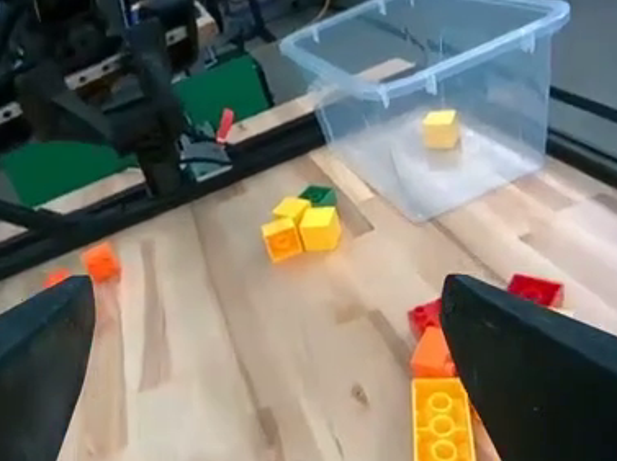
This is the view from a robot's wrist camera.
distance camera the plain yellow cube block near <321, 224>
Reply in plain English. The picture puts the plain yellow cube block near <321, 224> at a depth of 50.2 cm.
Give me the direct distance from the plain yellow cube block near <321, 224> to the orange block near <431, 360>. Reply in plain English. Straight-line distance, the plain yellow cube block near <321, 224> to the orange block near <431, 360>: 19.0 cm.
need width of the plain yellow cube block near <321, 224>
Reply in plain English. The plain yellow cube block near <321, 224> measures 3.7 cm across.
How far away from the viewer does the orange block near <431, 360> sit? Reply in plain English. Seen from the camera, the orange block near <431, 360> lies at a depth of 33.6 cm.
